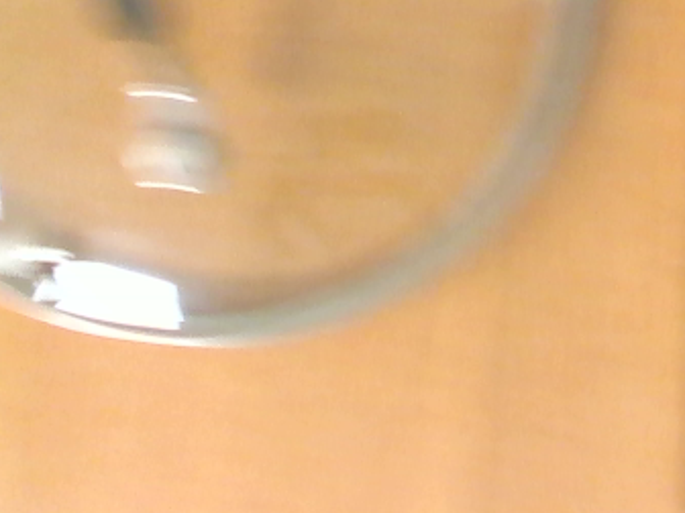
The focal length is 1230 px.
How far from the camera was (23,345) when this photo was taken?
0.295 meters

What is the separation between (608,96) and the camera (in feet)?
0.925

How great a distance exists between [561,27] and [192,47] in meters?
0.085

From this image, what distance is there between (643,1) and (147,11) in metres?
0.114

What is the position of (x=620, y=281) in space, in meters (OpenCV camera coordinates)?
(0.064, 0.006, 0.280)

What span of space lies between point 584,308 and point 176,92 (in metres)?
0.106

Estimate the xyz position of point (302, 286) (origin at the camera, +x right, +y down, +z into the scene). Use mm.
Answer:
(-9, 7, 286)

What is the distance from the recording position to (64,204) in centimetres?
29.3

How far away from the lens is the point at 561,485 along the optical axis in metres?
0.279

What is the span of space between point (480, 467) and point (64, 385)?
0.098m

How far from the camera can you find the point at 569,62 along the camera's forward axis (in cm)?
28.2

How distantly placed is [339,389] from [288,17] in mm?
87

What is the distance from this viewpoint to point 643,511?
0.906 ft

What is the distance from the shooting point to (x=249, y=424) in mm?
288

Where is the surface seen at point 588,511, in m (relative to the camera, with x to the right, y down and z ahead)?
(0.056, 0.059, 0.278)

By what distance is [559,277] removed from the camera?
11.06 inches

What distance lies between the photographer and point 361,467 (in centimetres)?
28.5

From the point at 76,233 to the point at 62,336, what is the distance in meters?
0.024
